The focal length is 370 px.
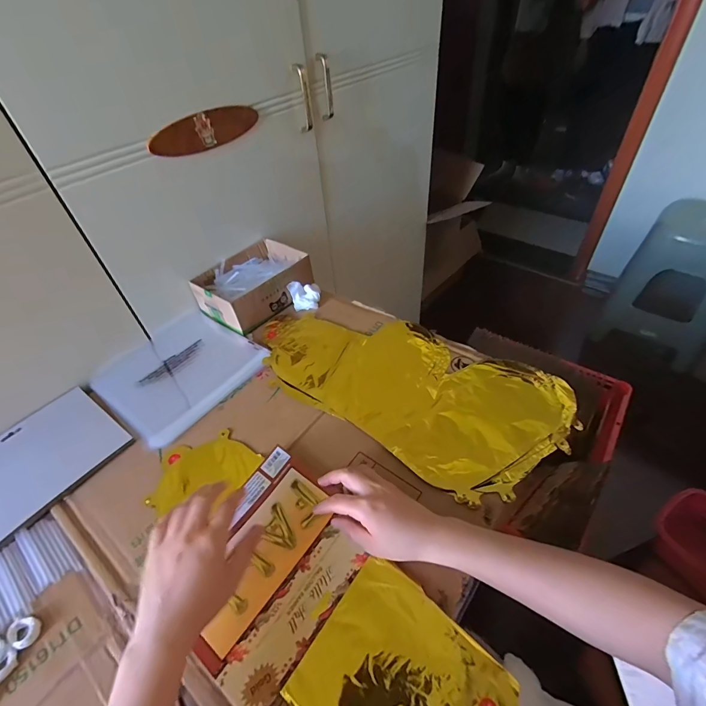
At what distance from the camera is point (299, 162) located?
0.735 metres

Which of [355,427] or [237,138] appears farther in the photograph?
[237,138]

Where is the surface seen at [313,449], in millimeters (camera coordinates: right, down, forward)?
(-50, 122, 466)

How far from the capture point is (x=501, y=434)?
0.469 m

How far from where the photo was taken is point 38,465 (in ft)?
1.581

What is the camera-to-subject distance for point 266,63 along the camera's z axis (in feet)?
1.999

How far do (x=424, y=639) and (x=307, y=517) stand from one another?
0.158 metres

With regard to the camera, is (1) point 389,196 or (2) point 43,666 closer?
(2) point 43,666

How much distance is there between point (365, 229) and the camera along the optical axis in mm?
1414

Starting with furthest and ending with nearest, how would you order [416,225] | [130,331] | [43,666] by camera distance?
[416,225] → [130,331] → [43,666]

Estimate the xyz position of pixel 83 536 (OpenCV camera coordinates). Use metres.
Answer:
(-0.303, 0.206, 0.417)

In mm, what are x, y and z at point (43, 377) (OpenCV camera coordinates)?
(-456, 37, 545)

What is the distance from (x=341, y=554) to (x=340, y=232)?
1259 millimetres

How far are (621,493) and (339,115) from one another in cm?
201.6

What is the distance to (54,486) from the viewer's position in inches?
18.05

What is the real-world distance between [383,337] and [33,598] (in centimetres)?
51.6

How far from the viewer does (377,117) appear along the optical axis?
1162 mm

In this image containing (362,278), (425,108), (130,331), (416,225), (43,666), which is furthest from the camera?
(362,278)

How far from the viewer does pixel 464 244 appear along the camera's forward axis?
163.0 cm

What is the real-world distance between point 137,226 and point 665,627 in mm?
802

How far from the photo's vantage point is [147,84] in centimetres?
55.1

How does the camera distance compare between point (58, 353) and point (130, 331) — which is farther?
point (130, 331)

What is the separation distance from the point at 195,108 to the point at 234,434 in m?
0.527
